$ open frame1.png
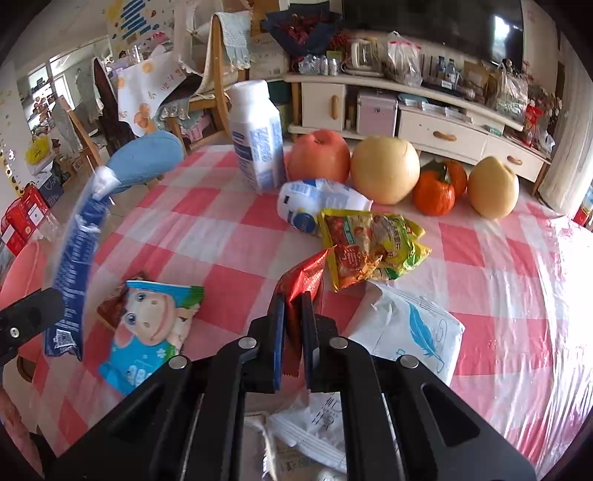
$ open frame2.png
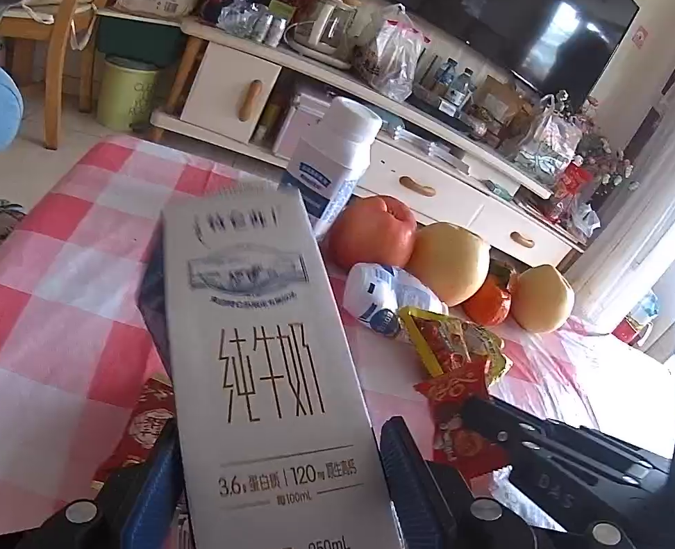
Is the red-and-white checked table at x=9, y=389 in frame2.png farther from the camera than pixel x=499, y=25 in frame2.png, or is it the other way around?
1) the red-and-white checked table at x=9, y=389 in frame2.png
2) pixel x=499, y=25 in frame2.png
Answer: 2
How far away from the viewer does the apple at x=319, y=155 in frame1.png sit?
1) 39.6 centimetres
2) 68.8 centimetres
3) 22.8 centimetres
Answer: 3
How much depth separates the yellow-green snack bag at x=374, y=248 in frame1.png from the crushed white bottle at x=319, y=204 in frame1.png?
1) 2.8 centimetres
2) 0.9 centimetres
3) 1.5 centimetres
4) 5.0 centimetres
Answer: 4
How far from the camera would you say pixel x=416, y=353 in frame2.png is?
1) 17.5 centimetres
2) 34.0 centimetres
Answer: 2
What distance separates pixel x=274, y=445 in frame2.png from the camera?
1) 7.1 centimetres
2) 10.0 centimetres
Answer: 2
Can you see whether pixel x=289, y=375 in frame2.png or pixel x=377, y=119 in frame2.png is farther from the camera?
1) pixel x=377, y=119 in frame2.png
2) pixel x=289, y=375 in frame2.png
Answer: 1
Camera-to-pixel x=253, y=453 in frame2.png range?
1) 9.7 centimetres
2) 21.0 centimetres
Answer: 1
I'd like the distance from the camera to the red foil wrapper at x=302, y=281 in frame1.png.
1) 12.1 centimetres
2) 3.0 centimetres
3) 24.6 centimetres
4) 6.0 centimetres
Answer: 1
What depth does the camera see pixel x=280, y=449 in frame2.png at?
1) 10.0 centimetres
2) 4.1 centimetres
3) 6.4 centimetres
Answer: 1
